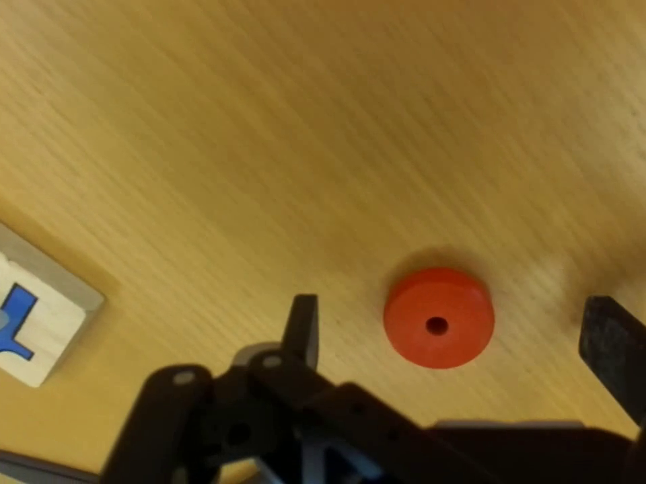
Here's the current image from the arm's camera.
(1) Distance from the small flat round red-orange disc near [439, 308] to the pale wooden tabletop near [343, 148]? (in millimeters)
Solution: They're about 61 mm apart.
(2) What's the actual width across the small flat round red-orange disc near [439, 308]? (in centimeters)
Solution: I'd say 3.7 cm.
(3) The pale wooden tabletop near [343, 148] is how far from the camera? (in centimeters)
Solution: The camera is 15.4 cm from the pale wooden tabletop near [343, 148].
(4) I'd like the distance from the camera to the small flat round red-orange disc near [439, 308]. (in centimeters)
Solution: Maybe 16.3 cm.
